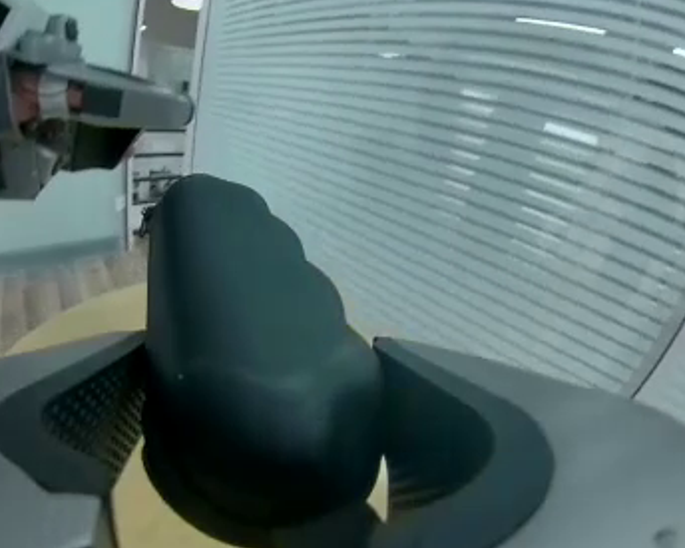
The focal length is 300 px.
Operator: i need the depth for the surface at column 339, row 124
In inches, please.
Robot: 20.4 in
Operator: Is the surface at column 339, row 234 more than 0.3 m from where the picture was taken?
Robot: yes
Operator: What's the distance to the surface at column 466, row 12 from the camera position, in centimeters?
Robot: 33.3 cm
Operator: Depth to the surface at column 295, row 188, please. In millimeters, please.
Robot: 627 mm
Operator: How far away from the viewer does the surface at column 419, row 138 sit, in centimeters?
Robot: 44.8 cm
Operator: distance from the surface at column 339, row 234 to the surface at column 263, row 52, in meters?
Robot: 0.467 m
